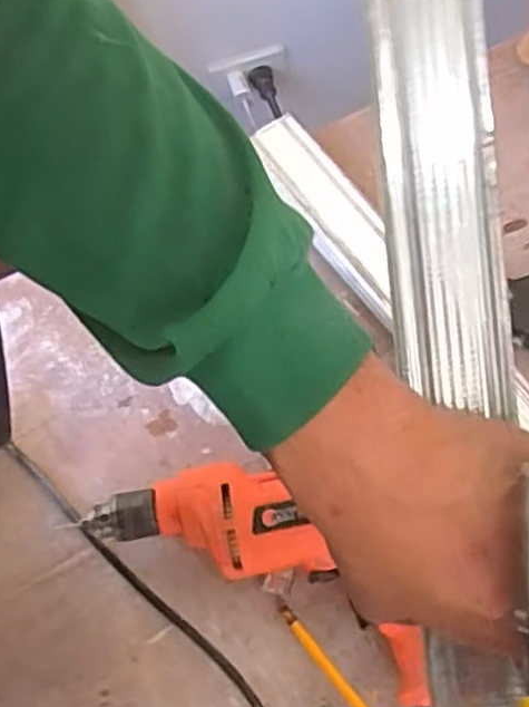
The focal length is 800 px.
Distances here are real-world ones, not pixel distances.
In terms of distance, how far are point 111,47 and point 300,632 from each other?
0.416 metres

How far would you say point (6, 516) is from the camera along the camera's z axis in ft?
2.008

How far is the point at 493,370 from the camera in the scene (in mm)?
343

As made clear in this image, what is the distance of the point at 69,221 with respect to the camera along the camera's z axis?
254mm

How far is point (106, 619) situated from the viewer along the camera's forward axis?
22.76 inches

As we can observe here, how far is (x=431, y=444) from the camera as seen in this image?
0.291 metres

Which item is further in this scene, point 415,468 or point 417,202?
point 417,202

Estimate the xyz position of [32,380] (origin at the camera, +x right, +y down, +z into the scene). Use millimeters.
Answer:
(-177, 22, 641)

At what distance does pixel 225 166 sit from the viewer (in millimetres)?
269

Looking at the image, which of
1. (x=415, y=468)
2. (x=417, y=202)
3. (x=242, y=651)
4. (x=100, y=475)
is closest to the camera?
(x=415, y=468)

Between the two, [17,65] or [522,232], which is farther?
[522,232]

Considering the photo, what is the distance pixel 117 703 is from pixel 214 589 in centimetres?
9.7

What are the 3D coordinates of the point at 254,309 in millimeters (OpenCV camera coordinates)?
(-3, -14, 255)

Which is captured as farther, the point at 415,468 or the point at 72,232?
the point at 415,468

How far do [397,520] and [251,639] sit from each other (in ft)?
1.010

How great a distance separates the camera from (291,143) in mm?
678

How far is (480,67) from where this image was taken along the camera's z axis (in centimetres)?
32.7

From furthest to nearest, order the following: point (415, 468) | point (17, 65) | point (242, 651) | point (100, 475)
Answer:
point (100, 475) → point (242, 651) → point (415, 468) → point (17, 65)

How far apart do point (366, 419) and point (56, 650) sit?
1.293 feet

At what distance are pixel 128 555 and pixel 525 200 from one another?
42.1cm

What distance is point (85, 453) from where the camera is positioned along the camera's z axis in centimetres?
62.2

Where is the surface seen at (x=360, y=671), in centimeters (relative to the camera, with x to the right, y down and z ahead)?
(6.6, 21.9, 54.4)

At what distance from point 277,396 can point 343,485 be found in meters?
0.041
